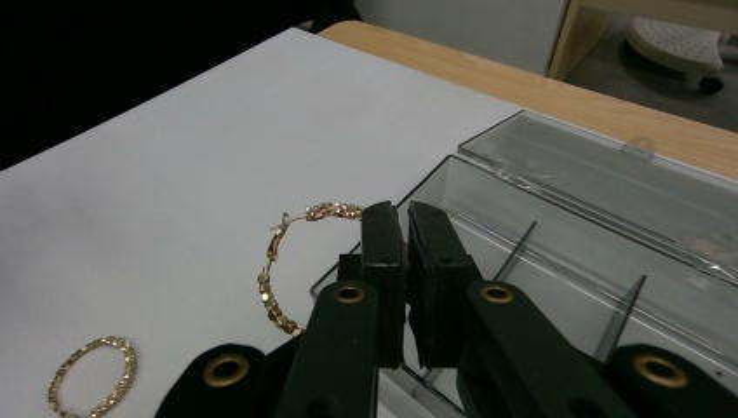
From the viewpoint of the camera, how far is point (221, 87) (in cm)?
39.2

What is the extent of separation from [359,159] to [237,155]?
4.04 inches

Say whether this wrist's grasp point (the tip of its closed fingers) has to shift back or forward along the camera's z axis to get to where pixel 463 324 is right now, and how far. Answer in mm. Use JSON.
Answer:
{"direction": "back", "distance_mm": 41}

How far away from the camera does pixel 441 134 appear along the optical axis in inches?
12.42

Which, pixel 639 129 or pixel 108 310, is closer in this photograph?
pixel 108 310

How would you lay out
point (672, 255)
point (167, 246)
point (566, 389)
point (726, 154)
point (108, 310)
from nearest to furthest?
point (566, 389)
point (672, 255)
point (108, 310)
point (167, 246)
point (726, 154)

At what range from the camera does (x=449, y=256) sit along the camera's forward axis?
78 millimetres

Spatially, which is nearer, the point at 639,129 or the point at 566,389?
the point at 566,389

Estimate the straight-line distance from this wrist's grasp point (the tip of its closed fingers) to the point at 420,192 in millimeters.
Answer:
110

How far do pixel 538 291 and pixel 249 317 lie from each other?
166 mm

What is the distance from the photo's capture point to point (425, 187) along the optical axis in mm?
221

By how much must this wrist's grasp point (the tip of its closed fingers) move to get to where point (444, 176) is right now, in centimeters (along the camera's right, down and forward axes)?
(3.9, -2.6, 12.4)

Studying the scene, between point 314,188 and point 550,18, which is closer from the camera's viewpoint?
point 314,188

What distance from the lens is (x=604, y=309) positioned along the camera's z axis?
0.205 meters

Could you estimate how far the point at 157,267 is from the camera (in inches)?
9.64

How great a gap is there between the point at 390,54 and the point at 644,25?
5.378 ft

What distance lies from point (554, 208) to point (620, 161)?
0.117m

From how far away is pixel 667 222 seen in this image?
207 mm

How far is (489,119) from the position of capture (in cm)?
32.6

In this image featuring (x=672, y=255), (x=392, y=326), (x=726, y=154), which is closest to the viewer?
(x=392, y=326)

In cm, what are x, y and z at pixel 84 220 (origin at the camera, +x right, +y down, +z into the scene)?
(-21.0, 0.9, 27.8)

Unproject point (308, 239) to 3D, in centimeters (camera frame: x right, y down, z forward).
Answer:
(-3.9, 2.1, 25.2)

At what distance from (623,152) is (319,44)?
331 mm

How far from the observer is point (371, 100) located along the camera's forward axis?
35.6 cm

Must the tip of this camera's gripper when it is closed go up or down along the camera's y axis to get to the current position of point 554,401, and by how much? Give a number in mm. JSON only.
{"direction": "down", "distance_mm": 17}

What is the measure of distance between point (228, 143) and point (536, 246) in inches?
10.11

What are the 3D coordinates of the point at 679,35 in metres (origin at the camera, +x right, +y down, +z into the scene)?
(1.212, -0.673, 1.463)
